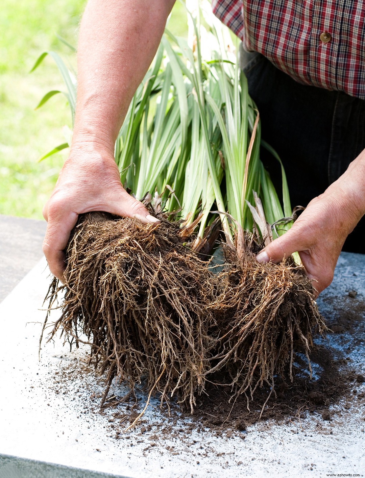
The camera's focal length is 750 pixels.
the clump of soil at 180,310 longest dimension - 30.2 cm.
viewer distance to the clump of soil at 180,310 - 83.0 cm.
the plant clump at 169,258 camera distance - 86.0 cm.
the plant clump at 169,258 - width - 26.7 cm.
